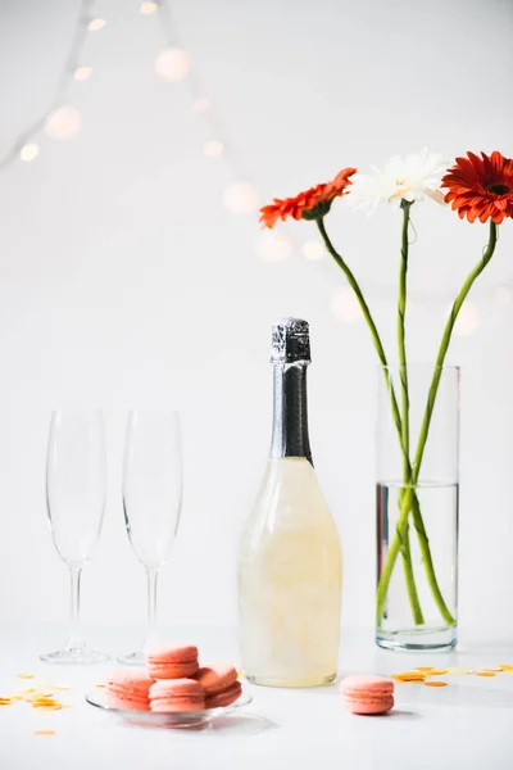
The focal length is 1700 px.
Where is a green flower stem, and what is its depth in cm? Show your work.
Pixel: (405, 408)
Edges: (402, 204), (417, 624)
Size in the image = √((417 - 402)² + (624 - 204)²) = 420 px
Physical size ≈ 39.2 cm
Distance from the camera = focal length · physical size / size in the image = 1700 · 39.2 / 420 = 158.7 cm
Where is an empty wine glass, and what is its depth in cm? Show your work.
Pixel: (75, 507)
Edges: (75, 661), (77, 412)
Size in the image = √((77 - 75)² + (661 - 412)²) = 249 px
Physical size ≈ 22.2 cm
Distance from the camera = focal length · physical size / size in the image = 1700 · 22.2 / 249 = 151.6 cm
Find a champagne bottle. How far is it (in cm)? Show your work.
Pixel: (290, 542)
Edges: (290, 318), (290, 685)
Size in the image = 685 - 318 = 367 px
Physical size ≈ 31.2 cm
Distance from the camera = focal length · physical size / size in the image = 1700 · 31.2 / 367 = 144.5 cm
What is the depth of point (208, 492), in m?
1.77
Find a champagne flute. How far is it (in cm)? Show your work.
Pixel: (151, 499)
Edges: (139, 664), (154, 410)
Size in the image = √((154 - 139)² + (664 - 410)²) = 254 px
Physical size ≈ 22.6 cm
Distance from the camera = focal length · physical size / size in the image = 1700 · 22.6 / 254 = 151.3 cm
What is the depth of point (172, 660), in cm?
132.5
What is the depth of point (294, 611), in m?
1.43
